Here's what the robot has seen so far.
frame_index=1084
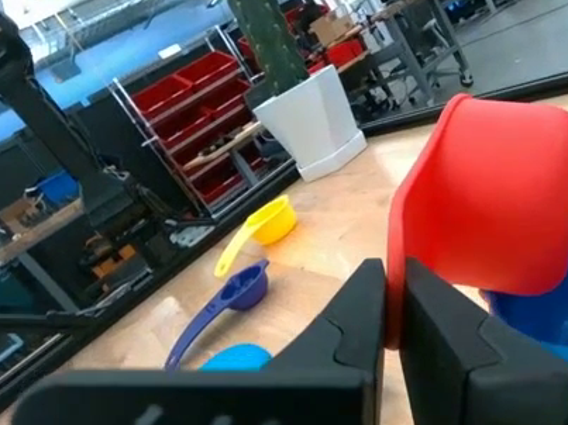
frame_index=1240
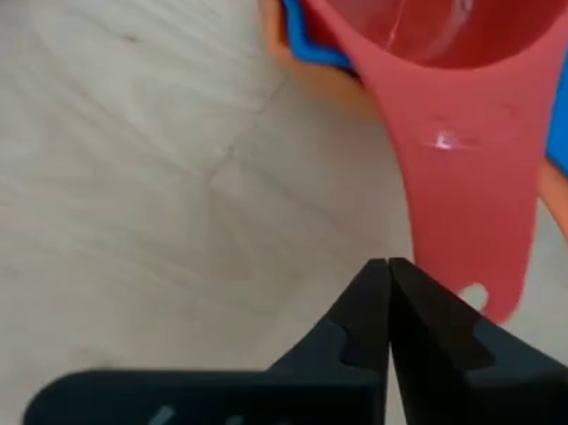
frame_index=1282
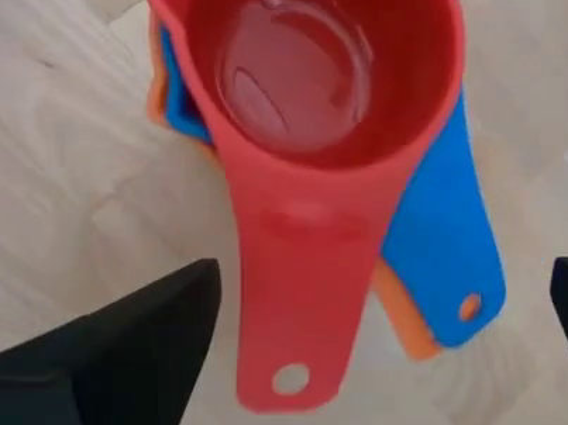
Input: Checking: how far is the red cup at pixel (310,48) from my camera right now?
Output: 13.2 cm
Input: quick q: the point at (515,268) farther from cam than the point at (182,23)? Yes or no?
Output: yes
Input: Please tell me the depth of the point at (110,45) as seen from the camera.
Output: 15.9 cm
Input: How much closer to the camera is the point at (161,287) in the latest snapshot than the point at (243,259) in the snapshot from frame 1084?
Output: 49.3 cm
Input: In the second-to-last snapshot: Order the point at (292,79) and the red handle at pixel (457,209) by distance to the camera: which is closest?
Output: the red handle at pixel (457,209)
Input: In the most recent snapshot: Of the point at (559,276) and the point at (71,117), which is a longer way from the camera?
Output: the point at (71,117)
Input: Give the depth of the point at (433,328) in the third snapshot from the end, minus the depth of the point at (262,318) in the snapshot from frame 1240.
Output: -8.8 cm
